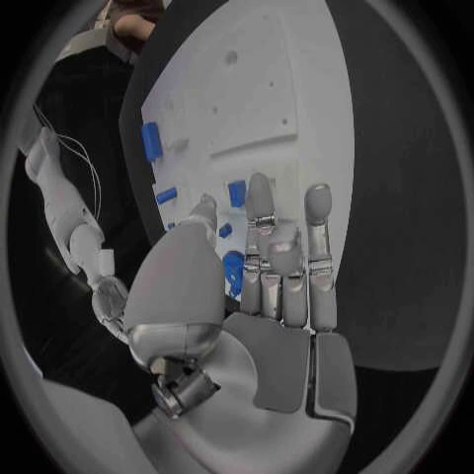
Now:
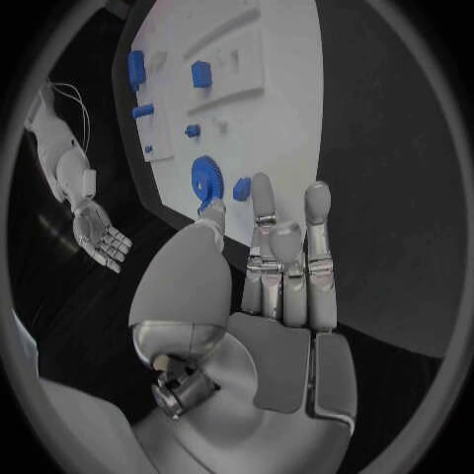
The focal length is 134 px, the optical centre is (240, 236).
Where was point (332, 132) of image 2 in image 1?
[351, 249]
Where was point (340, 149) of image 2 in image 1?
[356, 260]
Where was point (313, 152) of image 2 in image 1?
[335, 265]
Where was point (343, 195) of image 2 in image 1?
[355, 288]
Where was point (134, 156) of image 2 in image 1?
[149, 217]
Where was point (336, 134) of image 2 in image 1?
[354, 250]
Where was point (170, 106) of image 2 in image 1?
[195, 194]
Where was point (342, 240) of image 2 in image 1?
[353, 315]
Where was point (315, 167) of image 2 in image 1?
[336, 275]
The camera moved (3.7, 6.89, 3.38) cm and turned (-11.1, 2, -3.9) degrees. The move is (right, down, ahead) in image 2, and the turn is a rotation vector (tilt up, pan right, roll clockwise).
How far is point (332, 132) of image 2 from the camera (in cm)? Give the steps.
Same point in image 1: (351, 249)
Lens distortion: too large to triangulate
Estimated depth ≈ 8.7 cm
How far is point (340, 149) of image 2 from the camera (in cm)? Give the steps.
Same point in image 1: (356, 260)
Lens distortion: too large to triangulate
Estimated depth ≈ 8.9 cm
